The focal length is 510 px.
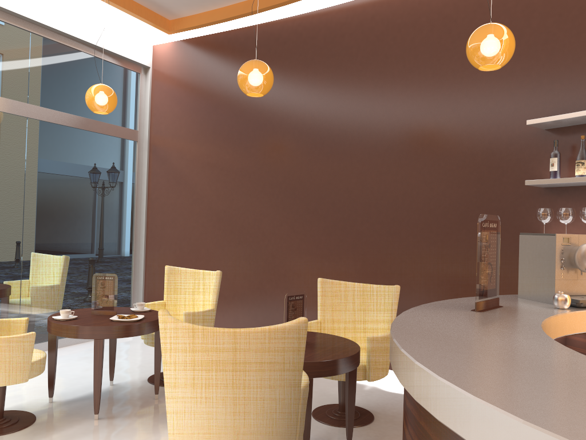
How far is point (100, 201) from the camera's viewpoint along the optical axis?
20.2 feet

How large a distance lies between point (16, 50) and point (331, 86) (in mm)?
3264

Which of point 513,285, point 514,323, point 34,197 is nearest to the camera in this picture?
point 514,323

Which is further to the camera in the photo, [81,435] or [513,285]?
[513,285]

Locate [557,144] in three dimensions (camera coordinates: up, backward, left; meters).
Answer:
(0.55, -3.68, -1.92)

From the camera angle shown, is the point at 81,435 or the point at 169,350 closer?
the point at 169,350

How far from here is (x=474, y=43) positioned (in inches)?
126

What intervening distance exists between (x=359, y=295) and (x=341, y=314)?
22cm

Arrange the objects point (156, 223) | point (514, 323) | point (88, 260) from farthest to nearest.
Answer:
1. point (156, 223)
2. point (88, 260)
3. point (514, 323)

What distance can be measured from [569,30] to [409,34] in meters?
1.47

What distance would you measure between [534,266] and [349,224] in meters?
2.72

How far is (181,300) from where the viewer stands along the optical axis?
5.02 metres

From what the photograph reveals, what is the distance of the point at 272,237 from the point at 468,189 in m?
2.27

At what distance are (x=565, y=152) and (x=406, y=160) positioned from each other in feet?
4.63

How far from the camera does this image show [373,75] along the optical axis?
16.7 ft

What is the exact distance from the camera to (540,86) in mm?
3932

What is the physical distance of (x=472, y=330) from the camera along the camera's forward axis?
1727 millimetres

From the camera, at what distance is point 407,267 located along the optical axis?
15.7ft

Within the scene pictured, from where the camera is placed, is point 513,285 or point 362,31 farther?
point 362,31

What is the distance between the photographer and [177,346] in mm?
2278

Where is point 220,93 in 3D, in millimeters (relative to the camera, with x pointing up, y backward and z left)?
(1541, -6199, 884)

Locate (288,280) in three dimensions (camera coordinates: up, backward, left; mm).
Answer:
(-669, -5620, 54)

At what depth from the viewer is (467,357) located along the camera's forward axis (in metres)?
1.34
